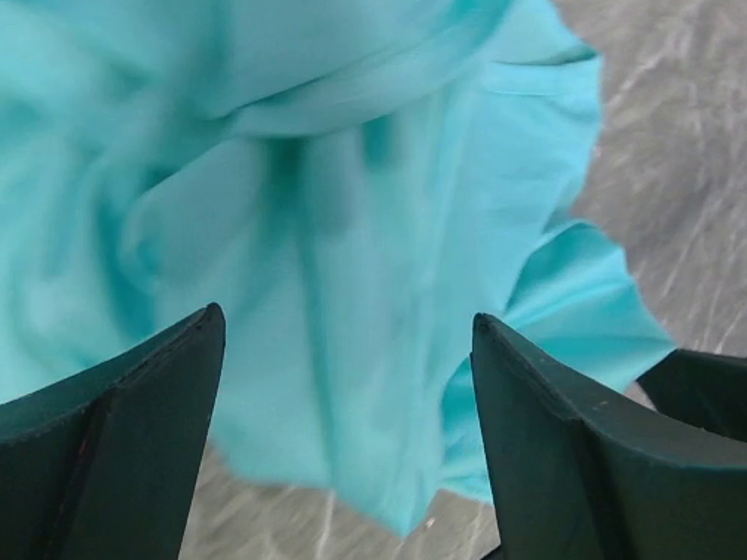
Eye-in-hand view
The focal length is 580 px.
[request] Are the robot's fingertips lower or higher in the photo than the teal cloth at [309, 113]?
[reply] lower
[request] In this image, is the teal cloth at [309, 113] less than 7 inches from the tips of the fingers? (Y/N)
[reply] Y
